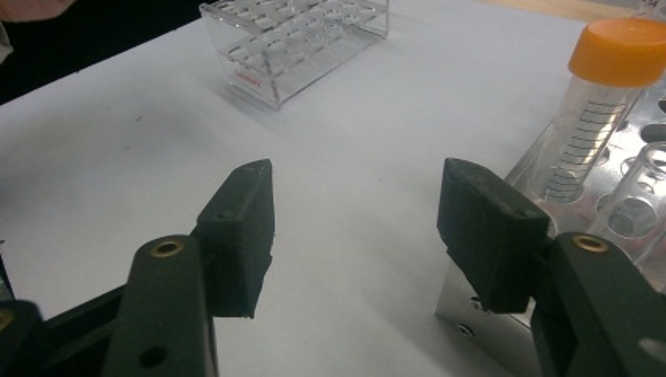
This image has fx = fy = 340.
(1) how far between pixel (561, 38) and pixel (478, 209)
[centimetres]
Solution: The distance is about 33.4 centimetres.
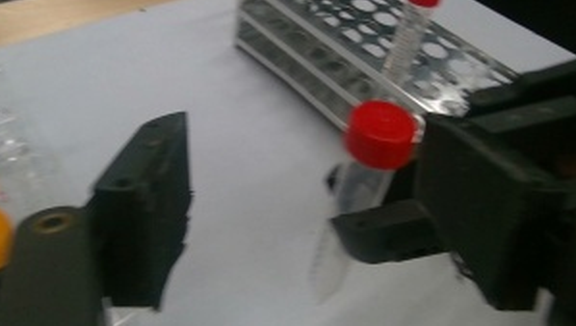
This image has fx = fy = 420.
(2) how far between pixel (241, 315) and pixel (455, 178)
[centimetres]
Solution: The distance is about 17.7 centimetres.
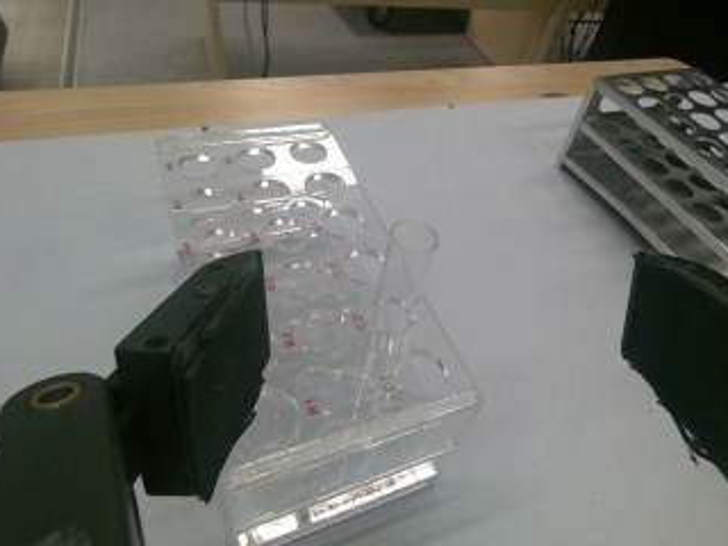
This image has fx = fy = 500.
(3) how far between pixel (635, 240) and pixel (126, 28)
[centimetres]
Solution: The distance is about 214.7 centimetres.
